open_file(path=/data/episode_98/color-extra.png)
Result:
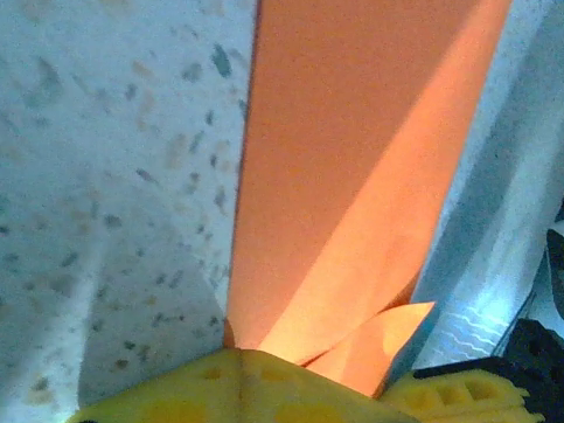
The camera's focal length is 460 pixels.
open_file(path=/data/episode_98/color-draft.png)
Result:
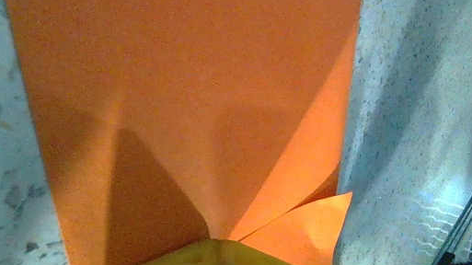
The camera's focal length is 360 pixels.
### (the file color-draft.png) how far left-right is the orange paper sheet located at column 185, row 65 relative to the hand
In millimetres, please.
left: 7

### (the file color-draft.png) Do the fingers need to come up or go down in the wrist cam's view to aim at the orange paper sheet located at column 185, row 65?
up

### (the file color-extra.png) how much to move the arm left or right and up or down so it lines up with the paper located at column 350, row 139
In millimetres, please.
right: 25 and up: 40

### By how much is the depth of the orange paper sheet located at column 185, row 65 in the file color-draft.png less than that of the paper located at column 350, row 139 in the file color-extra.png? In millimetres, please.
29

